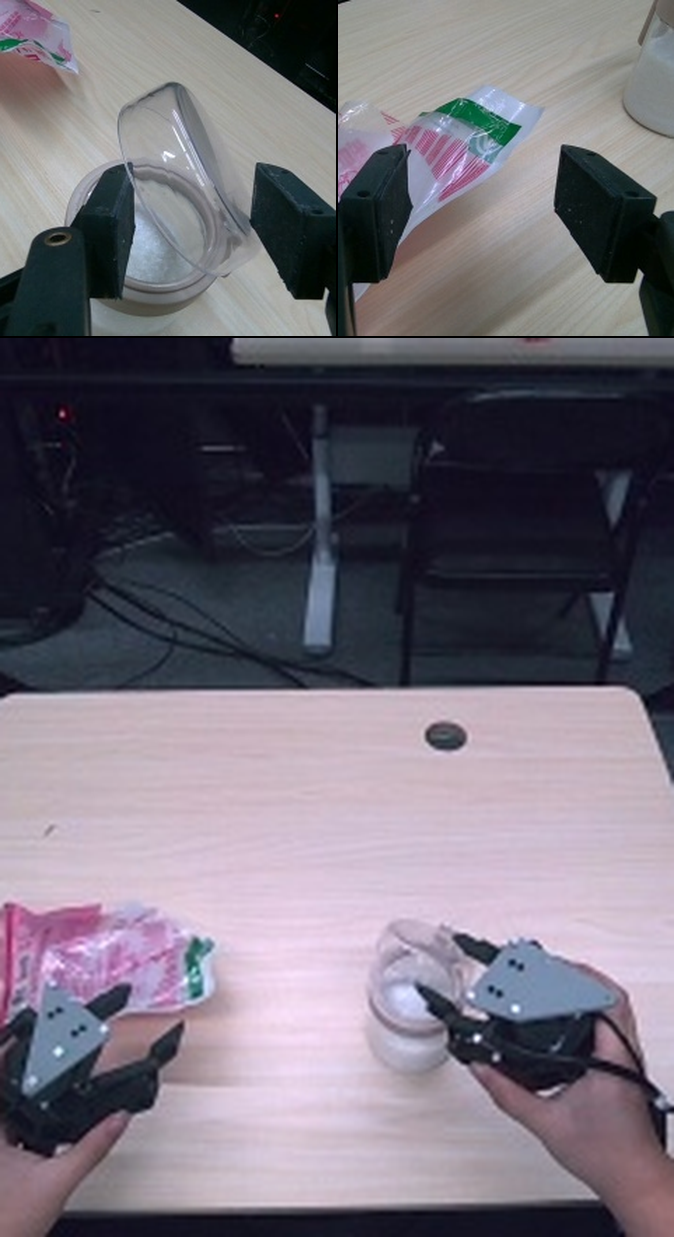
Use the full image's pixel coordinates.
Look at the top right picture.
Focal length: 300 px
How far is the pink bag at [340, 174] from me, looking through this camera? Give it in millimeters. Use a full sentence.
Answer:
The range from the camera to the pink bag at [340, 174] is 144 mm.
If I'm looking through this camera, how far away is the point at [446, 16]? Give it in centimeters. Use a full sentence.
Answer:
The point at [446, 16] lies at roughly 39.8 cm from the camera.
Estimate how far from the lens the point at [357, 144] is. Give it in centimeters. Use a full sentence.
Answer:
The camera sees the point at [357, 144] at a depth of 15.4 cm.
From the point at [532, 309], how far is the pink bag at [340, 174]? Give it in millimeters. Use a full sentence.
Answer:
The vector from the point at [532, 309] to the pink bag at [340, 174] has a length of 121 mm.
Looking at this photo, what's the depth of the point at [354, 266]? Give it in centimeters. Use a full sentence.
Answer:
The distance between the lens and the point at [354, 266] is 7.2 cm.
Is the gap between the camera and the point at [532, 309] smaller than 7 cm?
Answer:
No.
